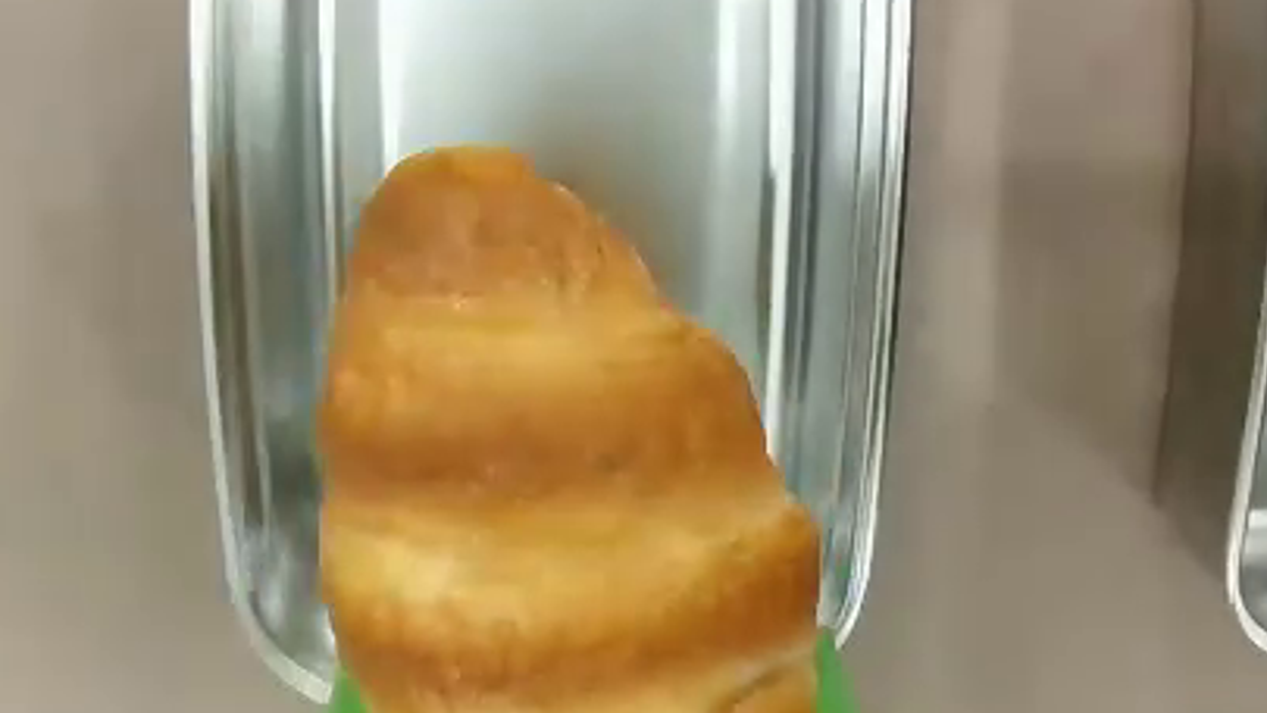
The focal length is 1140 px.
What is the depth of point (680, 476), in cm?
10.4
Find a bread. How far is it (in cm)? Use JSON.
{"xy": [574, 570], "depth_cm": 10.0}
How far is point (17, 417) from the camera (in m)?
0.27
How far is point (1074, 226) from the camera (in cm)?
25.7
